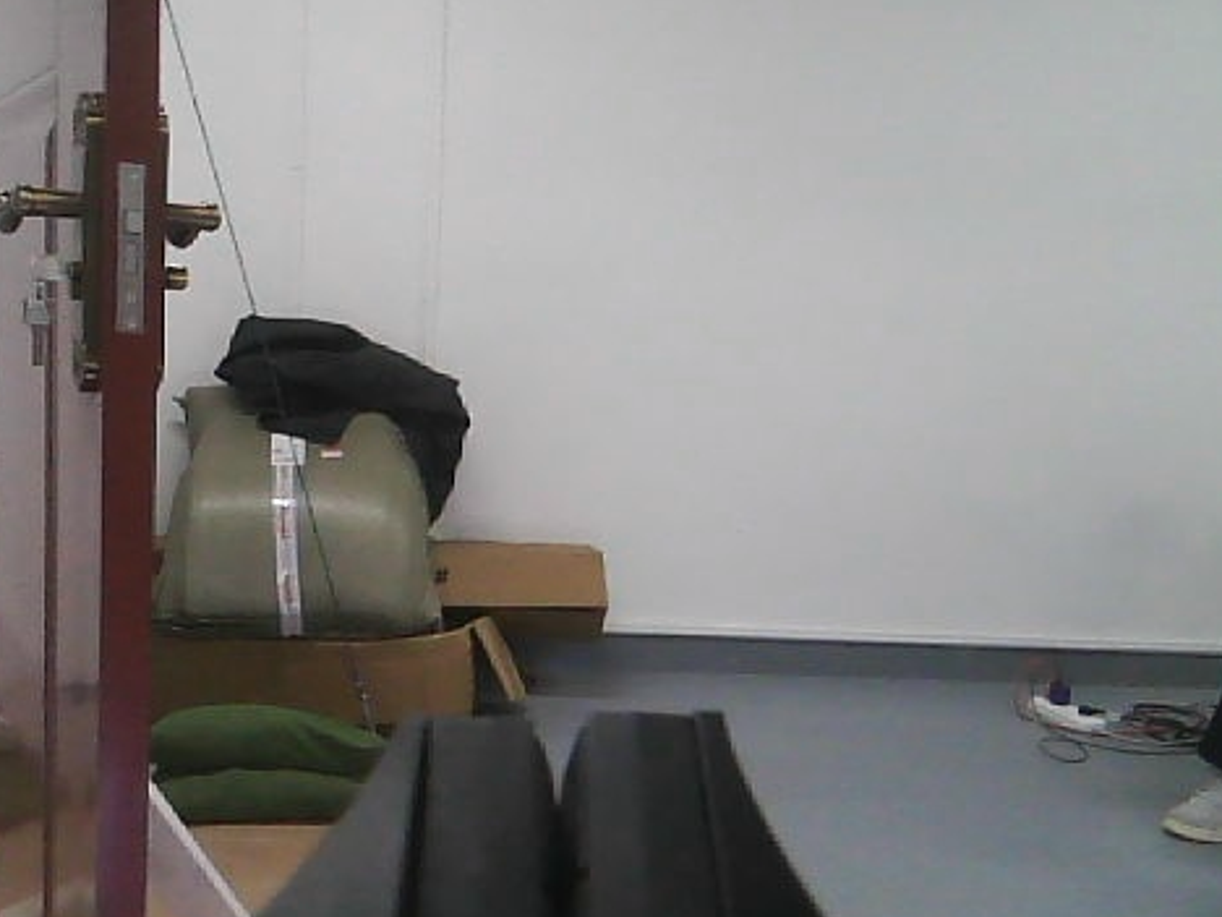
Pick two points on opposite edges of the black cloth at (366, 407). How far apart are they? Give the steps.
Physical span ≈ 59.6 cm
Edges: (234, 336), (457, 456)
Apparent span = √((457 - 234)² + (456 - 336)²) = 253 px
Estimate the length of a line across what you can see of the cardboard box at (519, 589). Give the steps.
Physical span ≈ 22.3 cm
Edges: (519, 544), (519, 636)
Apparent span = 636 - 544 = 92 px
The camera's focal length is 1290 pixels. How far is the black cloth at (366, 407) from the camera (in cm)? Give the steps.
Distance = focal length · physical span / apparent span = 1290 · 59.6 / 253 = 303.9 cm
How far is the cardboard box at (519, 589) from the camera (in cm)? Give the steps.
Distance = focal length · physical span / apparent span = 1290 · 22.3 / 92 = 312.7 cm
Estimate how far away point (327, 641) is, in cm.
279.2
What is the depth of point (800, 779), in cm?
276.0
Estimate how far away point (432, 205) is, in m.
3.246
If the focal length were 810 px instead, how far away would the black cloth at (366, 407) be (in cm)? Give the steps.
Distance = focal length · physical span / apparent span = 810 · 59.6 / 253 = 190.8 cm
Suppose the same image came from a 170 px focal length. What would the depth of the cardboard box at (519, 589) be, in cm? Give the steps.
Distance = focal length · physical span / apparent span = 170 · 22.3 / 92 = 41.2 cm
